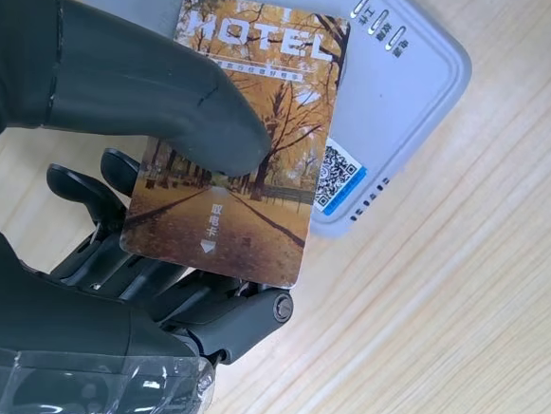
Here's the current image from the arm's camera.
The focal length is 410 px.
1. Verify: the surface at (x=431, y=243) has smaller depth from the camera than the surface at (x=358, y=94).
No
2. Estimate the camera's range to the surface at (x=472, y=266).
214 mm
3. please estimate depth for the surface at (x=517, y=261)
216 mm
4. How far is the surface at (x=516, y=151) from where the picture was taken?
203 mm
